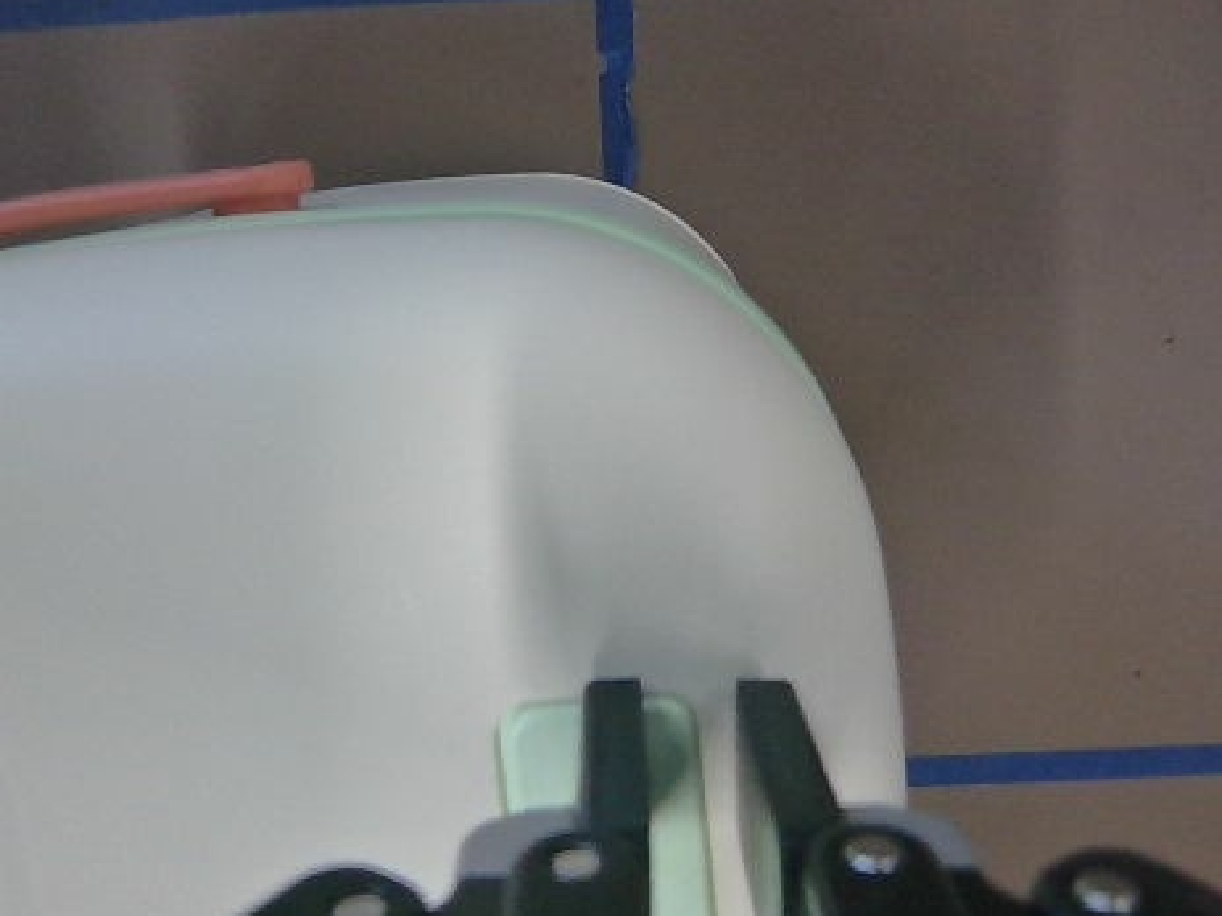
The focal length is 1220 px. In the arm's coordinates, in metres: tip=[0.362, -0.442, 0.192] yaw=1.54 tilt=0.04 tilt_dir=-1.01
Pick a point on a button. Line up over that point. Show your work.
Button: at (534, 761)
Going straight down, the gripper lands at: (688, 744)
Gap right in the picture ≈ -0.021 m
Gap up in the picture ≈ -0.004 m
Picture right, in the arm's axes = (cos(yaw), sin(yaw)) = (cos(1.54), sin(1.54)) = (0.031, 1.000)
Picture up, in the arm's axes = (-sin(yaw), cos(yaw)) = (-1.000, 0.031)
Move = gap right × picture right + gap up × picture up = -0.021 × (0.031, 1.000) + (-0.004) × (-1.000, 0.031) = (0.003, -0.021) m
Goal = tip + move = (0.362, -0.442) + (0.003, -0.021) = (0.365, -0.463) m
Distance to move = √(0.003² + (-0.021)²) = 0.021 m
Lined up before moving (within 0.02 m)? 0.021 ≥ 0.02, so no
